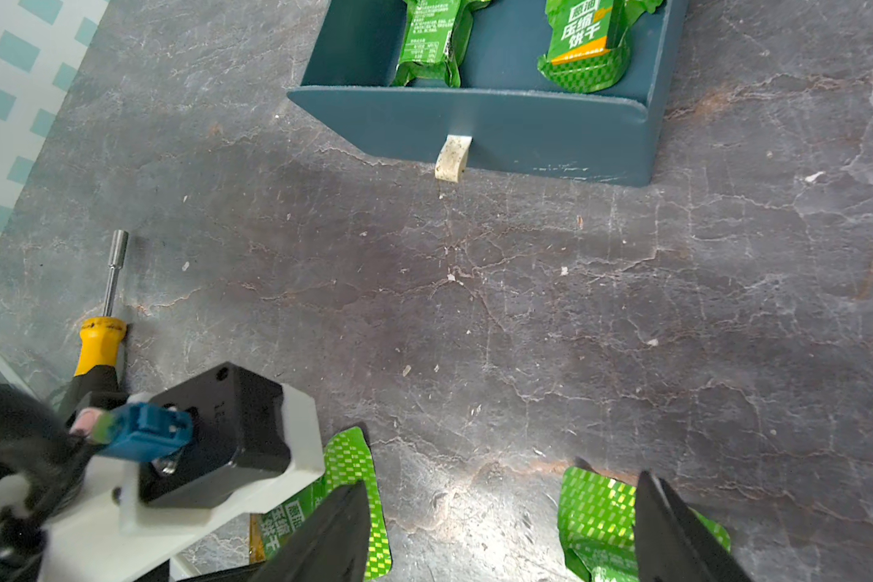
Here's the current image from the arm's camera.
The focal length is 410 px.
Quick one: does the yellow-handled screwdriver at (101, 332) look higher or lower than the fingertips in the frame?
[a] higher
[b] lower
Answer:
[a]
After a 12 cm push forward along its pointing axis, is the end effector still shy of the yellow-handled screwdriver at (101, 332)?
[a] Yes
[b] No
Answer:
[a]
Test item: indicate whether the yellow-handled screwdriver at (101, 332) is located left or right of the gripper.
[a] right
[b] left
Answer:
[b]
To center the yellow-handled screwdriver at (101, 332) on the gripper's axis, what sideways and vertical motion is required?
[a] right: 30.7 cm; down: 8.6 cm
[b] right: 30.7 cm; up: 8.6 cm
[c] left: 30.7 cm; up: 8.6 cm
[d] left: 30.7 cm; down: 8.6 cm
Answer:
[d]
